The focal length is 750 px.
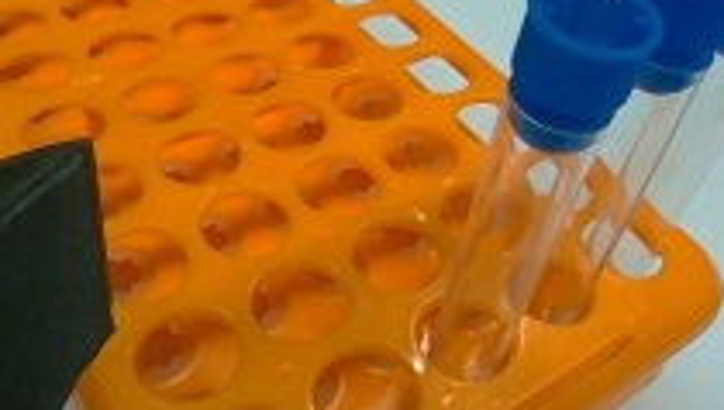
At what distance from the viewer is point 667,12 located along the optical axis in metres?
0.10

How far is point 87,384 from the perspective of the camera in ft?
0.43

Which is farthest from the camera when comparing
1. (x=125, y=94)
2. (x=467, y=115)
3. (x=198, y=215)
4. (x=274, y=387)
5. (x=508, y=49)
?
(x=508, y=49)

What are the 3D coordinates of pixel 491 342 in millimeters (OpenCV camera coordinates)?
(23, 24, 135)

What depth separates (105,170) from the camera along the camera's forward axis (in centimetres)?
16.6

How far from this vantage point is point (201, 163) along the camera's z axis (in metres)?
0.17

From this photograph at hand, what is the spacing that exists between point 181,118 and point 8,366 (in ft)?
0.37

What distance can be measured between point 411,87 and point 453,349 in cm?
7.8

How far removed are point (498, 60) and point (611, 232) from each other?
162 millimetres

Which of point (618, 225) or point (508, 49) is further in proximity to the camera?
point (508, 49)

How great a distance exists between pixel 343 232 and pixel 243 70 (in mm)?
61

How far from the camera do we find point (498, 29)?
0.982 ft

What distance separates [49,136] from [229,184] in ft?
0.14

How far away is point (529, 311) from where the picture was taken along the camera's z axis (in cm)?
15.0

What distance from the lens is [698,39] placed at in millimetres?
99

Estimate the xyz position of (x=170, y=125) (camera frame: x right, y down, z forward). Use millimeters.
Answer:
(-44, -19, 175)

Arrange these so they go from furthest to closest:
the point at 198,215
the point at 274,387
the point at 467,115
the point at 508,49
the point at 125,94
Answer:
the point at 508,49
the point at 467,115
the point at 125,94
the point at 198,215
the point at 274,387

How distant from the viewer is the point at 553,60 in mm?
89

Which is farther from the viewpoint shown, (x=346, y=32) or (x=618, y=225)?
(x=346, y=32)

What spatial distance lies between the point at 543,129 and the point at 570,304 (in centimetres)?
6.3

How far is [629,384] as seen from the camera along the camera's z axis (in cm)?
15.0

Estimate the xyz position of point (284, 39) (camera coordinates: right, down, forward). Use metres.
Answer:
(-0.021, -0.045, 0.202)

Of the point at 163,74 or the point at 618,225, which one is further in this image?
the point at 163,74
